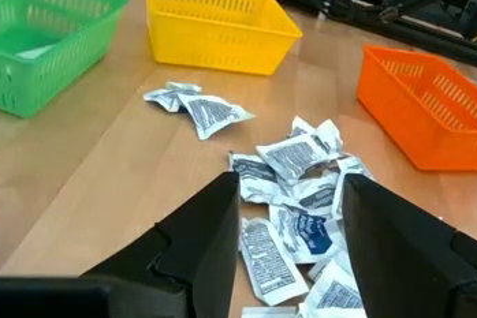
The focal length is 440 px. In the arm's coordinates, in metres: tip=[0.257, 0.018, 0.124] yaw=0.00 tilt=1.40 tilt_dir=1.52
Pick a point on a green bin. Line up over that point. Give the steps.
Green bin: pixel (6, 29)
Going straight down, the gripper lands: below the picture
Offset right in the picture ≈ -0.201 m
Offset up in the picture ≈ 0.296 m
Picture right, in the arm's axes = (cos(yaw), sin(yaw)) = (cos(0.00), sin(0.00)) = (1.000, 0.000)
Picture up, in the arm's axes = (-sin(yaw), cos(yaw)) = (0.000, 1.000)
Move = offset right × picture right + offset up × picture up = -0.201 × (1.000, 0.000) + 0.296 × (0.000, 1.000) = (-0.201, 0.296) m
New position = tip + move = (0.257, 0.018) + (-0.201, 0.296) = (0.056, 0.314) m
Distance to move = √((-0.201)² + 0.296²) = 0.358 m
Already lined up (within 0.02 m)? 0.358 ≥ 0.02, so no
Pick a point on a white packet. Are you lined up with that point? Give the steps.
White packet: pixel (274, 275)
Going straight down, the gripper lands: below the picture
Offset right in the picture ≈ 0.042 m
Offset up in the picture ≈ 0.083 m
Picture right, in the arm's axes = (cos(yaw), sin(yaw)) = (cos(0.00), sin(0.00)) = (1.000, 0.000)
Picture up, in the arm's axes = (-sin(yaw), cos(yaw)) = (0.000, 1.000)
Move = offset right × picture right + offset up × picture up = 0.042 × (1.000, 0.000) + 0.083 × (0.000, 1.000) = (0.042, 0.083) m
New position = tip + move = (0.257, 0.018) + (0.042, 0.083) = (0.299, 0.101) m
Distance to move = √(0.042² + 0.083²) = 0.093 m
Lined up (within 0.02 m)? 0.093 ≥ 0.02, so no
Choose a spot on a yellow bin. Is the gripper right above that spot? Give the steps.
Yellow bin: pixel (222, 26)
Going straight down, the gripper lands: below the picture
Offset right in the picture ≈ -0.015 m
Offset up in the picture ≈ 0.311 m
Picture right, in the arm's axes = (cos(yaw), sin(yaw)) = (cos(0.00), sin(0.00)) = (1.000, 0.000)
Picture up, in the arm's axes = (-sin(yaw), cos(yaw)) = (0.000, 1.000)
Move = offset right × picture right + offset up × picture up = -0.015 × (1.000, 0.000) + 0.311 × (0.000, 1.000) = (-0.015, 0.311) m
New position = tip + move = (0.257, 0.018) + (-0.015, 0.311) = (0.242, 0.329) m
Distance to move = √((-0.015)² + 0.311²) = 0.311 m
Lined up (within 0.02 m)? 0.311 ≥ 0.02, so no
